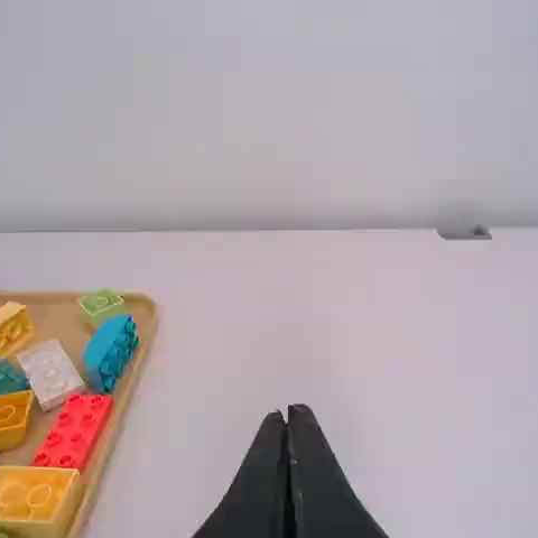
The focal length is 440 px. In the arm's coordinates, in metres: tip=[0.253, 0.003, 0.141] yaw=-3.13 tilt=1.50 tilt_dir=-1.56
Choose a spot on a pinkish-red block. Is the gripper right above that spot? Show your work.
Pinkish-red block: at (73, 436)
Where the gripper would land: below the picture
Gap right in the picture: about -0.142 m
Gap up in the picture: about 0.132 m
Picture right, in the arm's axes = (cos(yaw), sin(yaw)) = (cos(-3.13), sin(-3.13)) = (-1.000, -0.012)
Picture up, in the arm's axes = (-sin(yaw), cos(yaw)) = (0.012, -1.000)
Move = gap right * picture right + gap up * picture up = -0.142 * (-1.000, -0.012) + 0.132 * (0.012, -1.000) = (0.144, -0.130) m
New position = tip + move = (0.253, 0.003) + (0.144, -0.130) = (0.397, -0.127) m
Length of the move = sqrt(0.144^2 + (-0.130)^2) = 0.194 m
Lined up (within 0.02 m)? 0.194 >= 0.02, so no
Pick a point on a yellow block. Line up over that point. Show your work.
Yellow block: at (26, 501)
Where the gripper would land: below the picture
Gap right in the picture: about -0.146 m
Gap up in the picture: about 0.082 m
Picture right, in the arm's axes = (cos(yaw), sin(yaw)) = (cos(-3.13), sin(-3.13)) = (-1.000, -0.012)
Picture up, in the arm's axes = (-sin(yaw), cos(yaw)) = (0.012, -1.000)
Move = gap right * picture right + gap up * picture up = -0.146 * (-1.000, -0.012) + 0.082 * (0.012, -1.000) = (0.147, -0.080) m
New position = tip + move = (0.253, 0.003) + (0.147, -0.080) = (0.400, -0.077) m
Length of the move = sqrt(0.147^2 + (-0.080)^2) = 0.167 m
Lined up already (within 0.02 m)? 0.167 >= 0.02, so no
